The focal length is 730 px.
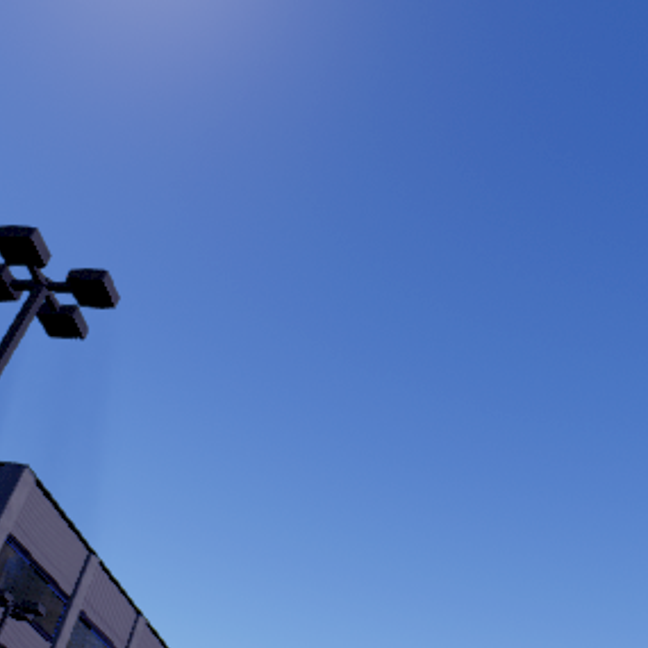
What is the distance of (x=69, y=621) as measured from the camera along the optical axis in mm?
33751

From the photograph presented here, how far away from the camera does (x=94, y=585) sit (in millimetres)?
36314

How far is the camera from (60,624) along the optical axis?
33.3 metres

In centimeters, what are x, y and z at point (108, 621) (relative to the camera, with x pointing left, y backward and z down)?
(1107, -3805, 1516)

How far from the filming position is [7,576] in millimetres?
29403

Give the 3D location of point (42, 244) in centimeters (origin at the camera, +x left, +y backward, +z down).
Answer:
(437, -1124, -126)

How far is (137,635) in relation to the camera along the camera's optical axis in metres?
41.3

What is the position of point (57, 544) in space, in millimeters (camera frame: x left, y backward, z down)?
(11774, -32706, 9669)

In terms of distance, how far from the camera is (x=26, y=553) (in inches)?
1193

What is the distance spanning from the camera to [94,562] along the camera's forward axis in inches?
1405

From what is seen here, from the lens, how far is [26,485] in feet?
97.0

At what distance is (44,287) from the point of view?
38.9 feet
